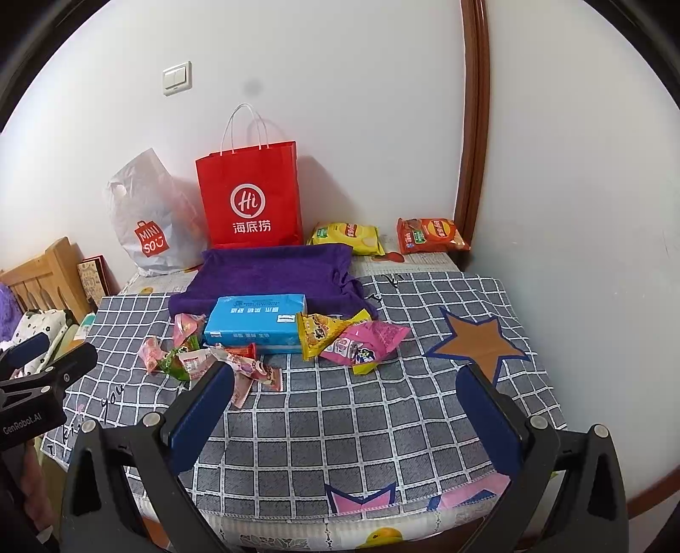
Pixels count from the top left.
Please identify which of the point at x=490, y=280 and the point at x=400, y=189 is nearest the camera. point at x=490, y=280
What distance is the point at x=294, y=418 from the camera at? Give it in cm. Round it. 30
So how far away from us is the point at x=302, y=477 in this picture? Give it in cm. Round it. 24
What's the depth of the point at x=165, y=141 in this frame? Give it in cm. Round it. 50
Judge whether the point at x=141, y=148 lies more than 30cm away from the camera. Yes
